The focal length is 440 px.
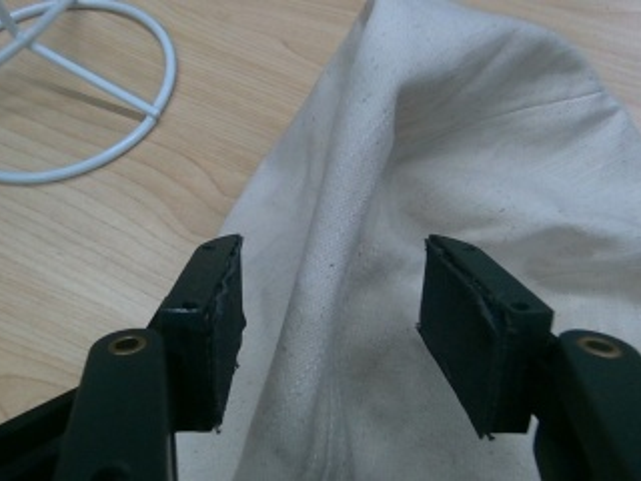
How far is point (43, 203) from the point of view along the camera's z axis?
0.673ft

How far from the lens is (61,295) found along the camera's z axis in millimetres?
186

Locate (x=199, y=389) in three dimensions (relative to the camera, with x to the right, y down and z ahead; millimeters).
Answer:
(-21, 25, 73)

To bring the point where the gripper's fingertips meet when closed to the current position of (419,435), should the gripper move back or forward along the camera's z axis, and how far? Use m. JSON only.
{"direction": "forward", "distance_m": 0.052}

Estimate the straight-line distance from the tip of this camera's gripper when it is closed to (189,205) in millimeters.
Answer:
119

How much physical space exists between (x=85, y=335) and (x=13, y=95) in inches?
6.02

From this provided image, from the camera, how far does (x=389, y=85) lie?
11.0 cm

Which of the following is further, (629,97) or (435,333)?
(629,97)

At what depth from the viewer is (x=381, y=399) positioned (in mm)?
168

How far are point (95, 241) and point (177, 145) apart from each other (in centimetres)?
6.4

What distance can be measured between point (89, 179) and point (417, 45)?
16.8cm

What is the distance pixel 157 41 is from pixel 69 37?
55 mm

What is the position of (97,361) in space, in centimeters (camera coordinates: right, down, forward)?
(-3.3, 1.8, 6.2)

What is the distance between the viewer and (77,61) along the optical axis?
0.811 ft

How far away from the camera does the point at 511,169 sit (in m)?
0.172

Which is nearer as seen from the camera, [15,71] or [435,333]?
[435,333]

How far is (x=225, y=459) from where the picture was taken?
0.509ft

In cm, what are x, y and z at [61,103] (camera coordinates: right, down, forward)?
(-14.4, -7.6, 23.3)

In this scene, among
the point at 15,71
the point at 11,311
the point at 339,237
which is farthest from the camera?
the point at 15,71

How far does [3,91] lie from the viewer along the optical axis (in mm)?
235

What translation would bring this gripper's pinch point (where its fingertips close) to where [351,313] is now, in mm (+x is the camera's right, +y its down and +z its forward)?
(10, 23, 63)

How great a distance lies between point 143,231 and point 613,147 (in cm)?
20.1

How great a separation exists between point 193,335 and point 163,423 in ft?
0.066

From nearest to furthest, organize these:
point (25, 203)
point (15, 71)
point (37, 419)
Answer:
1. point (37, 419)
2. point (25, 203)
3. point (15, 71)

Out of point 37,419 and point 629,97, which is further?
point 629,97

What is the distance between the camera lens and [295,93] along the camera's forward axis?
0.798 ft

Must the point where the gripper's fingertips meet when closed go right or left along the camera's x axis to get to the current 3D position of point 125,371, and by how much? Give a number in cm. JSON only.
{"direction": "left", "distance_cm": 3.0}
